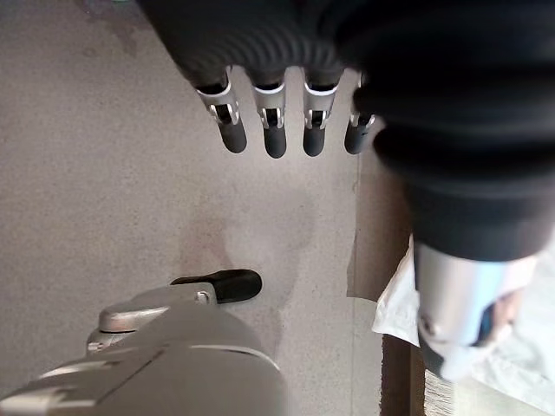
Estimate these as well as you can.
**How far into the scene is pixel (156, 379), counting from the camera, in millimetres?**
117 millimetres.

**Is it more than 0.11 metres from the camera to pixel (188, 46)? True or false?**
False.

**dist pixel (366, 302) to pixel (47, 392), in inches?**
23.3 inches.

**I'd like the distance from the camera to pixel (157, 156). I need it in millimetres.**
630 millimetres.

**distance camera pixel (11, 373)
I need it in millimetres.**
549 millimetres.

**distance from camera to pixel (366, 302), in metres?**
0.614 metres.

